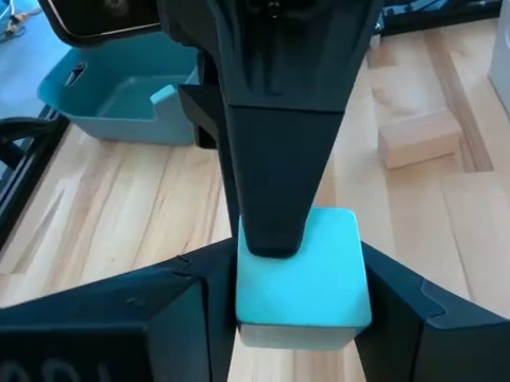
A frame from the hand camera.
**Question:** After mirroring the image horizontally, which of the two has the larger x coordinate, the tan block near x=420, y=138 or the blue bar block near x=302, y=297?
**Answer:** The blue bar block

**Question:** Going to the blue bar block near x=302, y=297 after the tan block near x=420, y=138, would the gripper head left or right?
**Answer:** Left

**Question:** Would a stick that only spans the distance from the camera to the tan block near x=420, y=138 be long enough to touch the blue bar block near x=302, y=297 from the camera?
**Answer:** Yes

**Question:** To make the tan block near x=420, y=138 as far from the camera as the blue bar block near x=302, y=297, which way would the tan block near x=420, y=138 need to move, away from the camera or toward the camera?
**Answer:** Toward the camera

